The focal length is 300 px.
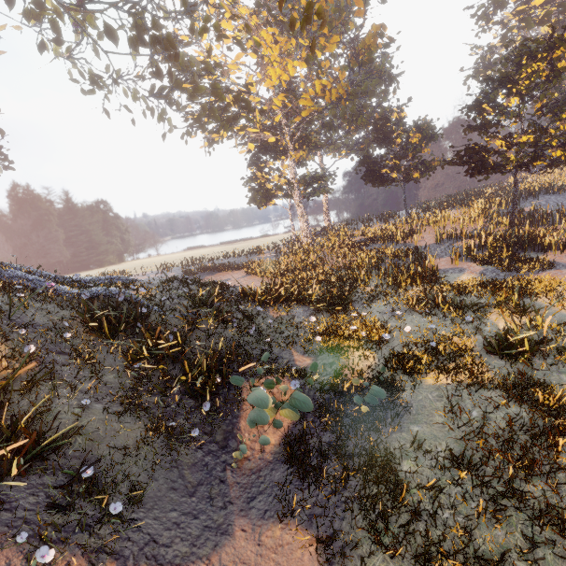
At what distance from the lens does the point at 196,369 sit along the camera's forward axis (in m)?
8.61

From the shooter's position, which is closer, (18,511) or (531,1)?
(18,511)

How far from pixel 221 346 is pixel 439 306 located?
29.7ft

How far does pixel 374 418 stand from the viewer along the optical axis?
7849mm

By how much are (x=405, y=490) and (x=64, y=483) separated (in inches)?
259

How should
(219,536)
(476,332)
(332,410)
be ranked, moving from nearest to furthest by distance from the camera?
(219,536), (332,410), (476,332)

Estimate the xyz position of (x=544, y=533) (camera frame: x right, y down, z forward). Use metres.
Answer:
(4.32, 4.15, 4.90)

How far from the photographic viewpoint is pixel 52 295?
10268mm

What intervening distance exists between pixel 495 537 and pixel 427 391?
3580 mm

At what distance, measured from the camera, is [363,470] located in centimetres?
635

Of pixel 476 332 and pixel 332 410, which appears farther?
pixel 476 332

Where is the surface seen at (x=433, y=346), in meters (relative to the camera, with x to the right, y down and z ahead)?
(5.05, 2.15, 9.96)

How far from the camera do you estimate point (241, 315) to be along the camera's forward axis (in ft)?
40.5

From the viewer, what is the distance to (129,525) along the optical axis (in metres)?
5.39

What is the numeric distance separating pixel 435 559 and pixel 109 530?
5.63 metres

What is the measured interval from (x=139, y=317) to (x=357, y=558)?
851 centimetres

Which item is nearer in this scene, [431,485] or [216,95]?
[431,485]

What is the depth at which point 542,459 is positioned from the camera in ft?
19.5

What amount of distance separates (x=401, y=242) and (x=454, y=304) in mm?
14392

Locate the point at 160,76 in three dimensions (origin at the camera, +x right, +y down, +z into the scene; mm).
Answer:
(-7306, -12314, 17945)

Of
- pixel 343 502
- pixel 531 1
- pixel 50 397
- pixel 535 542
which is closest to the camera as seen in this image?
pixel 535 542

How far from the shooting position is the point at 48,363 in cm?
774

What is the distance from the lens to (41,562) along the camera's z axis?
4158 millimetres
